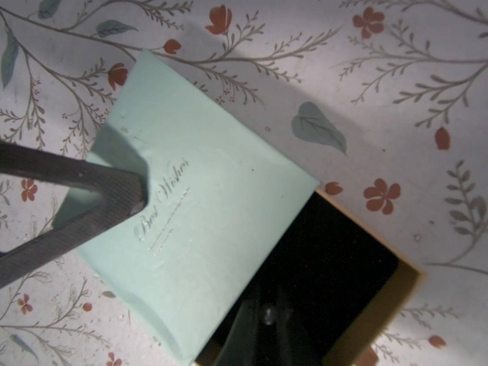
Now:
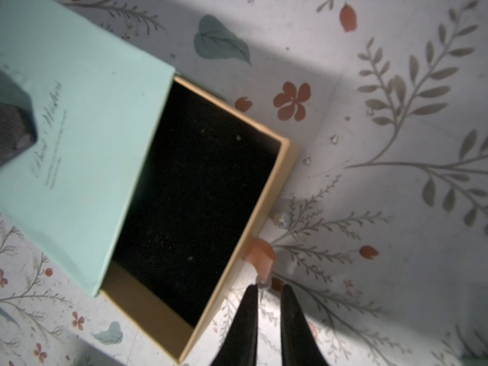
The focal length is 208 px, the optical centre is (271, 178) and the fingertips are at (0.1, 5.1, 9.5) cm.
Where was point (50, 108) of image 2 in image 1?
[171, 180]
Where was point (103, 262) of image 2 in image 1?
[203, 338]
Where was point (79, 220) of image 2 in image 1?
[185, 292]
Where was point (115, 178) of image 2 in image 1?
[234, 263]
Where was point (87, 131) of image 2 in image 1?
[210, 212]
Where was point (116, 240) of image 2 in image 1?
[221, 320]
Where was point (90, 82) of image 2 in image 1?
[223, 169]
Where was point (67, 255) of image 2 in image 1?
[163, 323]
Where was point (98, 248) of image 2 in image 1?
[200, 324]
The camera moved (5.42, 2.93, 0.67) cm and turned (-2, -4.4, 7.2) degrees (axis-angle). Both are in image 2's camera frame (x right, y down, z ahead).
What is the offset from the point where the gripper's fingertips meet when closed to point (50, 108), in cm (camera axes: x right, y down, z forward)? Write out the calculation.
In image 1: (171, 180)
Lens distortion: small
Without the rotation = (171, 180) rotated by (2, 4.4, -7.2) degrees = (191, 184)
Disparity in x = 191 - 50 = 141 px
Pixels from centre = 191 - 271 = -80 px
Depth = (focal length * move right - pixels from centre * move ahead) / disparity = (208 * 5.42 - (-80) * 0.67) / 141 = (1127.36 - (-53.6)) / 141 = 1180.96 / 141 = 8.4 cm
Right of the camera = (x - centre x) * depth / focal length = (50 - 271) * 8.4 / 208 = -8.9 cm
Down from the camera = (y - centre y) * depth / focal length = (108 - 178) * 8.4 / 208 = -2.8 cm
Offset = (right, down, depth) - fingertips = (-8.9, -2.8, 8.4) - (0.1, 5.1, 9.5) = (-9.0, -7.9, -1.1) cm
Between the fingers? no
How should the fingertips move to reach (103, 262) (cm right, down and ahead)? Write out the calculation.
In image 1: (203, 338)
Lens distortion: small
Without the rotation = (203, 338) rotated by (2, 4.4, -7.2) degrees = (241, 330)
Disparity in x = 241 - 103 = 138 px
Pixels from centre = 241 - 271 = -30 px
Depth = (focal length * move right - pixels from centre * move ahead) / disparity = (208 * 5.42 - (-30) * 0.67) / 138 = (1127.36 - (-20.1)) / 138 = 1147.46 / 138 = 8.3 cm
Right of the camera ≈ -6.7 cm
Down from the camera ≈ 3.1 cm
Offset = (right, down, depth) - fingertips = (-6.7, 3.1, 8.3) - (0.1, 5.1, 9.5) = (-6.8, -2.0, -1.2) cm
Between the fingers? no
